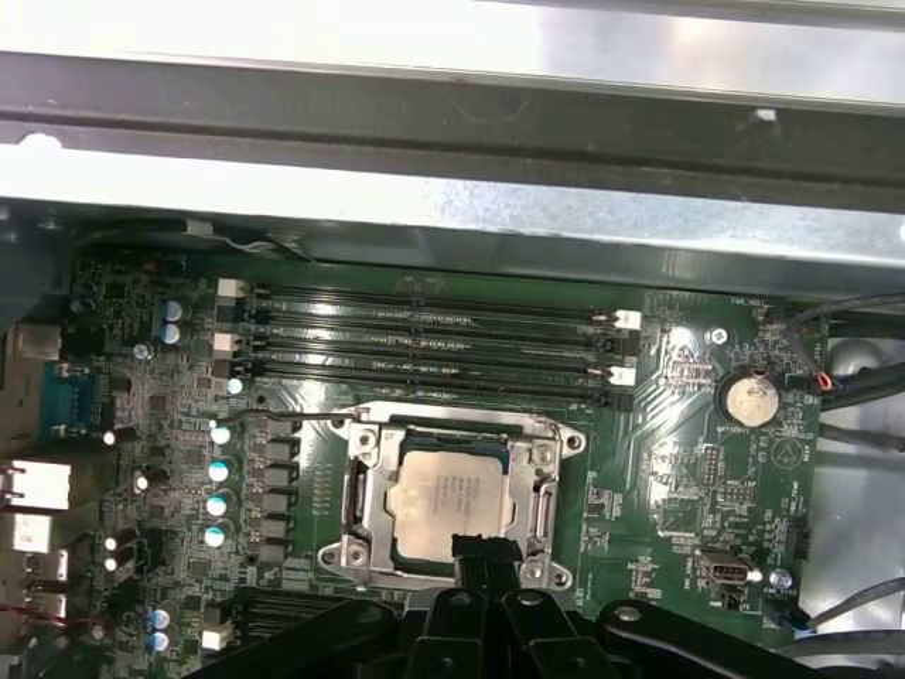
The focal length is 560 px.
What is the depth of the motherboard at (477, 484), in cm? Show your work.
Physical size: about 28.4 cm
Edge pixels: (117, 463), (808, 505)
Size in the image = sqrt((808 - 117)^2 + (505 - 463)^2) = 692 px
Distance from the camera = focal length * physical size / size in the image = 560 * 28.4 / 692 = 23.0 cm
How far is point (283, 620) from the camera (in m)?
0.227
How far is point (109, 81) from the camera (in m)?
0.073
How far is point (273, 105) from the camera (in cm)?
7.3
